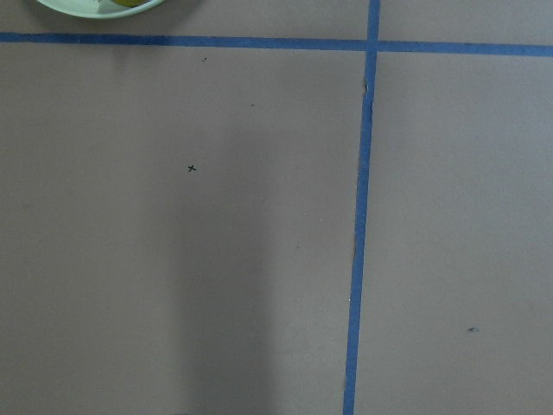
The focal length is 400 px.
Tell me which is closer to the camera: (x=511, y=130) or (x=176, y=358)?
(x=511, y=130)

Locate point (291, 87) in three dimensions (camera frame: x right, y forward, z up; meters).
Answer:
(0.013, 0.383, 0.113)

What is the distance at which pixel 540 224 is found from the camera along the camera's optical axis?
368mm

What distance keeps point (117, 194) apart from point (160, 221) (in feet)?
0.165

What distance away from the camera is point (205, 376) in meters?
0.392

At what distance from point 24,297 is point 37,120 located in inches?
7.08

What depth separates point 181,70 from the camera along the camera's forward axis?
0.390 m

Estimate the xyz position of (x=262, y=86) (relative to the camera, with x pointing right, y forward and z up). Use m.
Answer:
(-0.015, 0.385, 0.115)

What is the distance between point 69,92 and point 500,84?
1.362 ft

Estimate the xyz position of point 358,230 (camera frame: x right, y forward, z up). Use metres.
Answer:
(0.077, 0.380, -0.023)

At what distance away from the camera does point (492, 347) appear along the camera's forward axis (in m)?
0.372

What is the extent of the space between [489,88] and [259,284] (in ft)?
0.929

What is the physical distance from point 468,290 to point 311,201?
0.553 feet

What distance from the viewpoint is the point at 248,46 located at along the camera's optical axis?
0.385 metres

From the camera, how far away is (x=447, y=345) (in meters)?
0.375

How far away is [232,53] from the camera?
1.267 feet

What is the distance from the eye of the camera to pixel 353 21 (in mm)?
377

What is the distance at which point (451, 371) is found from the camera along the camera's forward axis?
14.77 inches

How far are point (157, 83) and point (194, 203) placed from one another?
0.123 metres
